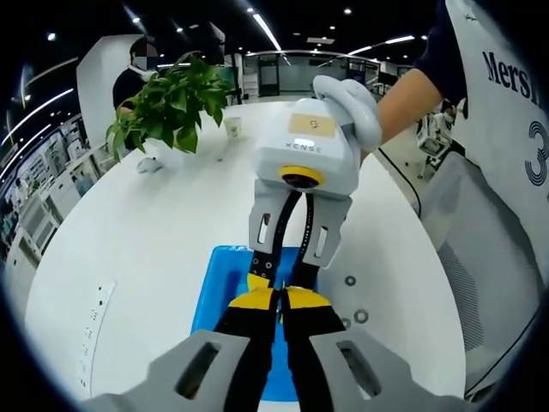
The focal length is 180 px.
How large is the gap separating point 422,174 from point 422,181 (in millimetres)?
136

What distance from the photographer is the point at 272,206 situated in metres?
0.157

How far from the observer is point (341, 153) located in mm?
88

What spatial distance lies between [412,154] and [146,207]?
3.335 metres

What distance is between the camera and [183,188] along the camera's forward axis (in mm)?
414

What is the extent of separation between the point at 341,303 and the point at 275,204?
0.155 metres

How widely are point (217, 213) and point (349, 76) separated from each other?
6172 millimetres

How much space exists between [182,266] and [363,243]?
291mm

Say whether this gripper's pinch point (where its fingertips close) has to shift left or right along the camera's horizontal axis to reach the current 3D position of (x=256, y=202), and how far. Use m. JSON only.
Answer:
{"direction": "left", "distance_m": 0.023}

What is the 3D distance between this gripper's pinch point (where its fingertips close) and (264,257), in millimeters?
43

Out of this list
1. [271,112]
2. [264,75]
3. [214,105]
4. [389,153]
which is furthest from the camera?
[264,75]

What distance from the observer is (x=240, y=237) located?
0.291 m

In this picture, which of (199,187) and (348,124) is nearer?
(348,124)

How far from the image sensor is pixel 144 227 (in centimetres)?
31.2

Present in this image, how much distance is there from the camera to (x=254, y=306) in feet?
0.274

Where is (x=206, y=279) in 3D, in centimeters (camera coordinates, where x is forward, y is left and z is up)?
(17.7, 7.8, -8.0)

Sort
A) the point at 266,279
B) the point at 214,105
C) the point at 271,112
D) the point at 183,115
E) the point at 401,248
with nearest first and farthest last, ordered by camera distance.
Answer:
the point at 266,279 → the point at 401,248 → the point at 183,115 → the point at 214,105 → the point at 271,112

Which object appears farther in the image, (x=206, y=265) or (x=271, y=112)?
(x=271, y=112)

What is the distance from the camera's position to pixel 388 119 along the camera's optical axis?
182mm

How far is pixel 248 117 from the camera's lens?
95.4 cm

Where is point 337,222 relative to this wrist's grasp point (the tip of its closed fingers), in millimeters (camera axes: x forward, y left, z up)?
(29, -47, 45)

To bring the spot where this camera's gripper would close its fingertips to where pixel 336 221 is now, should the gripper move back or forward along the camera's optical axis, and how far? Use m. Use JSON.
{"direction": "forward", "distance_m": 0.029}

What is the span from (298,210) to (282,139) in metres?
0.249

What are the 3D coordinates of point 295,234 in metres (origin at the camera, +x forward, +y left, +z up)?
(0.290, -0.029, -0.045)

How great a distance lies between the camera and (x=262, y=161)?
0.102 meters

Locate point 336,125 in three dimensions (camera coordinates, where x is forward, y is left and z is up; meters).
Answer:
(0.092, -0.034, 0.046)

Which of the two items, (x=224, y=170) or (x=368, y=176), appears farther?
(x=224, y=170)
